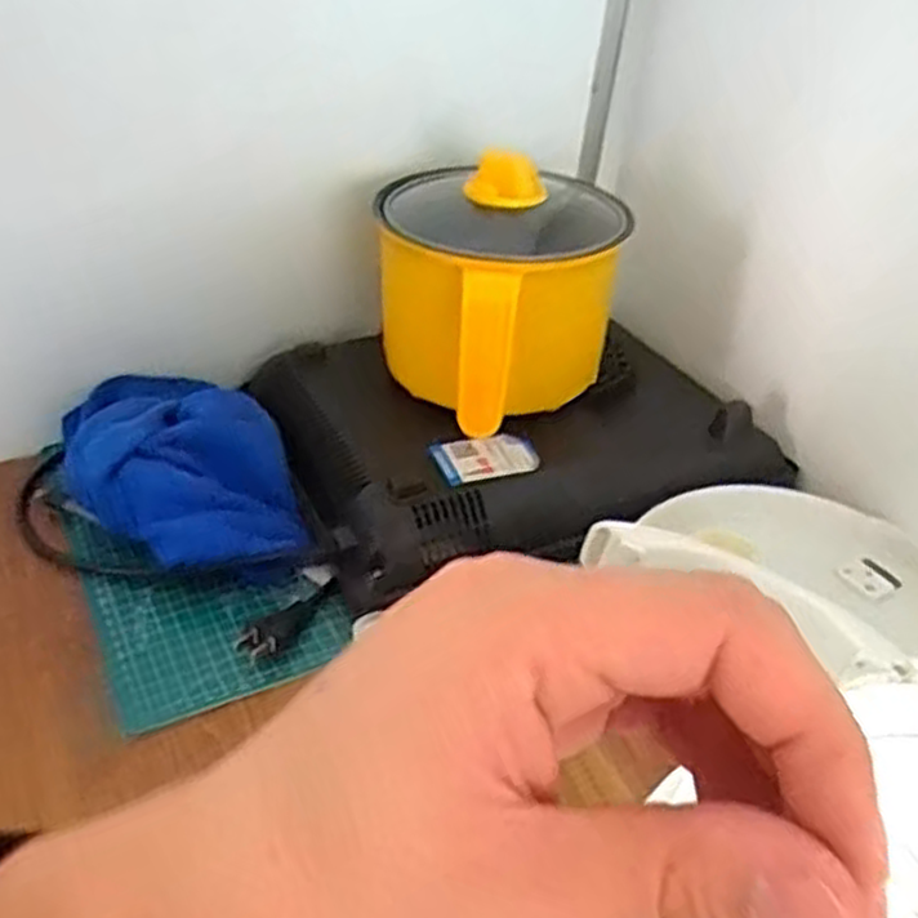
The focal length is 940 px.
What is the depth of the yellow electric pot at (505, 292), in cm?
62.5
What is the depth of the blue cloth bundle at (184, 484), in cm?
63.0
